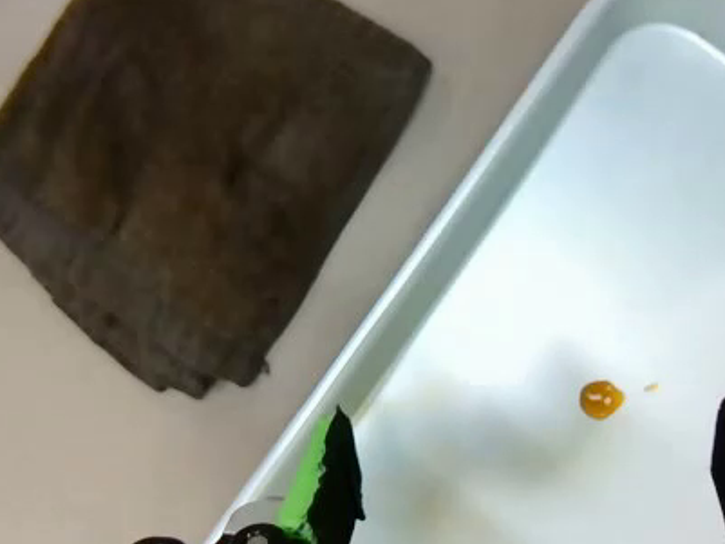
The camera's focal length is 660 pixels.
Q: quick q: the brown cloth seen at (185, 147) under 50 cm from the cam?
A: Yes.
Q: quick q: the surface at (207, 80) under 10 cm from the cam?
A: No.
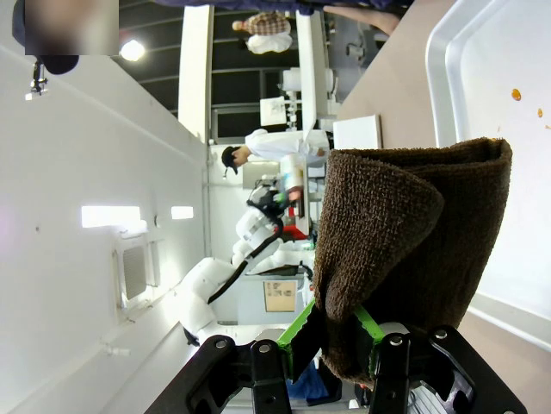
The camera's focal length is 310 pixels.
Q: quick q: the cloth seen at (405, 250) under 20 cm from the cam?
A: Yes.
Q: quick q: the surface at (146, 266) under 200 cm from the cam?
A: No.
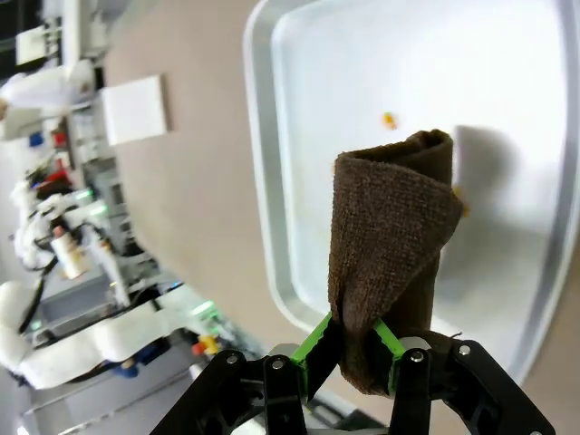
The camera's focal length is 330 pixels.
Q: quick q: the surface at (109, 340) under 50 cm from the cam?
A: No.
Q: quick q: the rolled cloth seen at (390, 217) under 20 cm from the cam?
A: Yes.
